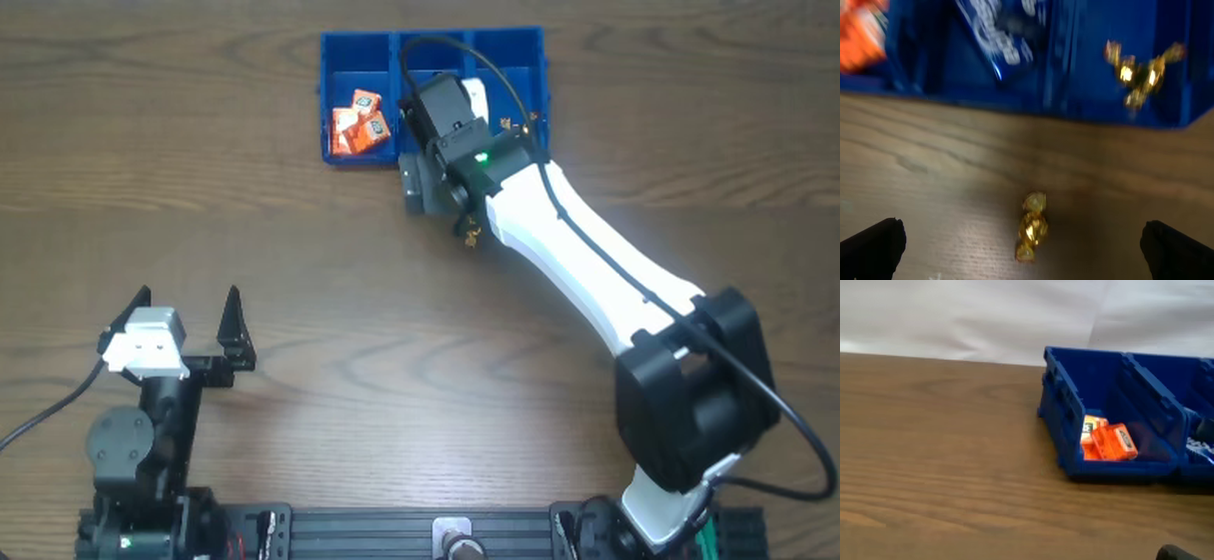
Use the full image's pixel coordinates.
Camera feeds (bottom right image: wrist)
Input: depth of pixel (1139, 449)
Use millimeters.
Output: Pixel (1139, 449) sits about 440 mm away.
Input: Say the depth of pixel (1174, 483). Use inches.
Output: It's about 17 in away.
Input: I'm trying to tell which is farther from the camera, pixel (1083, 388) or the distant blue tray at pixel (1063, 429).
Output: Pixel (1083, 388) is further.
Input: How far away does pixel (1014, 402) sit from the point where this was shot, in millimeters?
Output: It's 527 mm away.
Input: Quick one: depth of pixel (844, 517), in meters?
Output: 0.31 m.
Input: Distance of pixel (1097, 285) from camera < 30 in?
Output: yes
